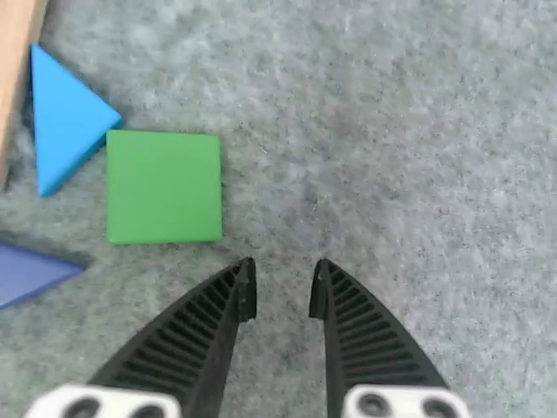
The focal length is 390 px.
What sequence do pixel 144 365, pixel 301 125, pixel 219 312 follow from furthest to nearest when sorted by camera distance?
pixel 301 125, pixel 219 312, pixel 144 365

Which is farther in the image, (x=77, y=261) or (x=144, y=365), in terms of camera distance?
(x=77, y=261)

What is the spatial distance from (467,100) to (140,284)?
15.6 centimetres

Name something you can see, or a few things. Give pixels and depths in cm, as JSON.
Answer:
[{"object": "green square", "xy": [163, 185], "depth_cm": 12.8}, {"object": "grey counter", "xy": [392, 131], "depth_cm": 16.5}, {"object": "purple triangle", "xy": [26, 273], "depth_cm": 11.7}, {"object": "blue triangle", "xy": [65, 114], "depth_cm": 12.4}]

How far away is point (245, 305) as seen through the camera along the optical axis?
0.113 metres

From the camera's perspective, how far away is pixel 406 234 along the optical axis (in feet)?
0.531

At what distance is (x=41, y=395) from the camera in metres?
0.119

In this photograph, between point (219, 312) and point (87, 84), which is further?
point (87, 84)

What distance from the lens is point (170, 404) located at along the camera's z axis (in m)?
0.071

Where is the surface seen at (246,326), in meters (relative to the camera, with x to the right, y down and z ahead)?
(-0.010, 0.043, 0.139)

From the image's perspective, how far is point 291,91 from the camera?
0.506 ft

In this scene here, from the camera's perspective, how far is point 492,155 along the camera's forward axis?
0.584ft

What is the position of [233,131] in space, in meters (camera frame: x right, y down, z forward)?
(-0.015, -0.027, 0.146)

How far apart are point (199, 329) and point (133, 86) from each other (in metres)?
0.088

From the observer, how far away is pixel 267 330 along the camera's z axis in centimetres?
14.1

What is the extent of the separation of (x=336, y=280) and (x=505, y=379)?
0.336ft

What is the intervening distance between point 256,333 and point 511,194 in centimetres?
13.0

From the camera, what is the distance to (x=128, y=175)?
4.96 inches
